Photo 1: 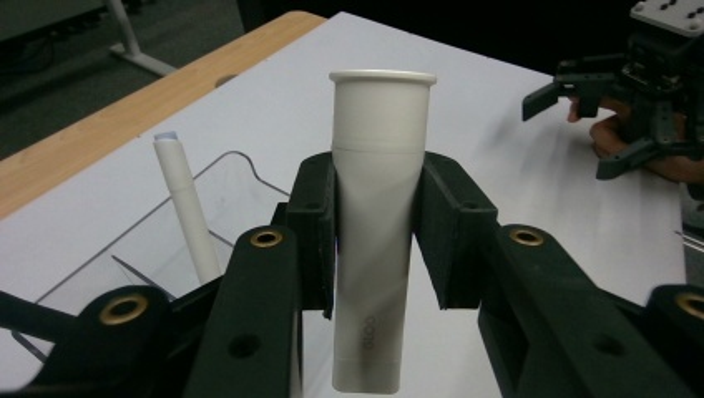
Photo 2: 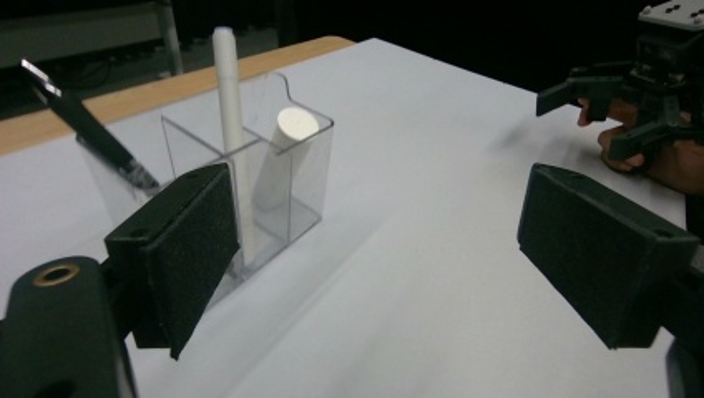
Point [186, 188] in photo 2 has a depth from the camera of 8.4 centimeters.
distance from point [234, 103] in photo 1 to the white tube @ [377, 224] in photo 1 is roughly 37.5 centimeters
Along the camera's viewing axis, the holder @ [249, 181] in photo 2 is 19.1 centimeters out.
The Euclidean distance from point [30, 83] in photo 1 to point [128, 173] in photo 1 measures 170.0 centimeters.
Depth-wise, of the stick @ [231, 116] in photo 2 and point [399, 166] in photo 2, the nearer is the stick @ [231, 116] in photo 2.
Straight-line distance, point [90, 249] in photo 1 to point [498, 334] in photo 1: 31.7 centimeters.
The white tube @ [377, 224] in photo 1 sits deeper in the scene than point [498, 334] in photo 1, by 2.3 centimeters.
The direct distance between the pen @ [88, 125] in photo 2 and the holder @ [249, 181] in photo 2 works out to 7.5 centimeters.
